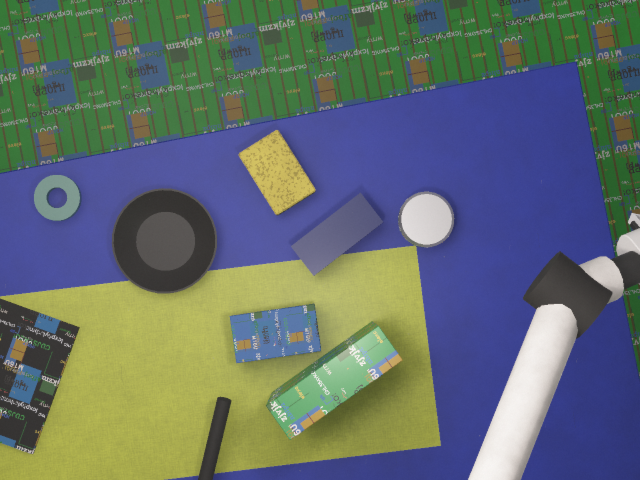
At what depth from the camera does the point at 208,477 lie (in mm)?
2554

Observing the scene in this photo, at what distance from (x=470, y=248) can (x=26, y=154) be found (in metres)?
1.21

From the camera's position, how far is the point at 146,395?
2609 mm

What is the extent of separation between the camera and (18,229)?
8.584 feet

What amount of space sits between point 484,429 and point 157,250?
57.4 cm

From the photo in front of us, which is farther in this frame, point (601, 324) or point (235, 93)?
point (235, 93)

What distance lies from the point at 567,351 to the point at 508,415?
12.1 centimetres

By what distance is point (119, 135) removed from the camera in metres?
3.48

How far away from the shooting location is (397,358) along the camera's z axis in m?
2.31

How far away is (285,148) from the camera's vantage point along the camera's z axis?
2.58 meters

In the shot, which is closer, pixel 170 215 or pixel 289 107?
pixel 170 215

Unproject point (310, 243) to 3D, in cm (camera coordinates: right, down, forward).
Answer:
(-1.4, 0.5, 256.5)

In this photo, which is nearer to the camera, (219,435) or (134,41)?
(219,435)

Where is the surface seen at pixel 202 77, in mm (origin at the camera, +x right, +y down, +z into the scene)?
(-241, -334, 3478)

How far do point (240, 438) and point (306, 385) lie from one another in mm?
330

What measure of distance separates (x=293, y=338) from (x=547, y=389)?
0.48 m

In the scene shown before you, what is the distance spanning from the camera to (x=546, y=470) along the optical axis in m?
2.61

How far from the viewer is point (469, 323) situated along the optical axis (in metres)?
2.61

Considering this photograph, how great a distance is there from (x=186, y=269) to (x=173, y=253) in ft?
0.11

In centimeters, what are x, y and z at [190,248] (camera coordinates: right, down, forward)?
(-20.0, 1.3, 261.1)

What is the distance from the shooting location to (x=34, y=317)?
2.60m
